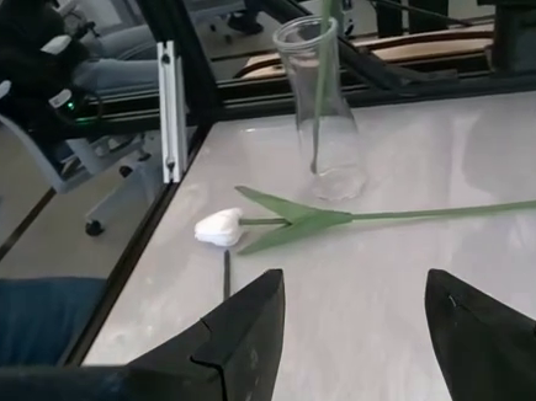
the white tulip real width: 1.1 inches
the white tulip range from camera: 12.9 inches
